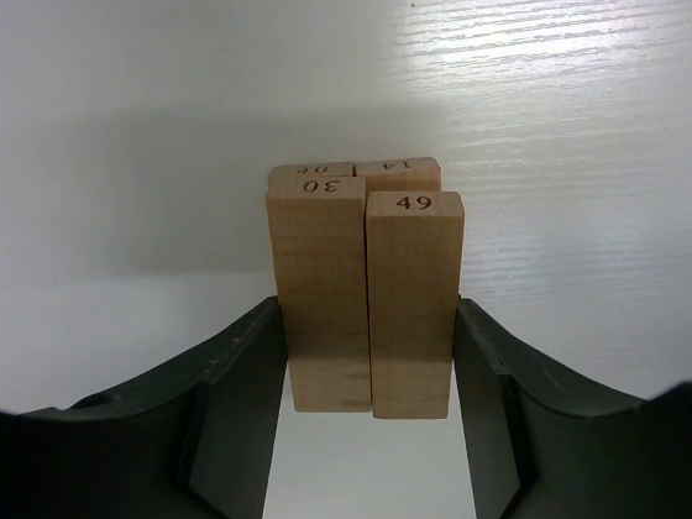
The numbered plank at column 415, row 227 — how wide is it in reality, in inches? It's about 0.9 inches across.
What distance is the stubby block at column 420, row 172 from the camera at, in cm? I'd say 14.0 centimetres.
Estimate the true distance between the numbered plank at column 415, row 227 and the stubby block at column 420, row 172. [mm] Around 25 millimetres, point to point.
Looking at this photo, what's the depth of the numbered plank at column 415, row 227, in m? The numbered plank at column 415, row 227 sits about 0.121 metres away.
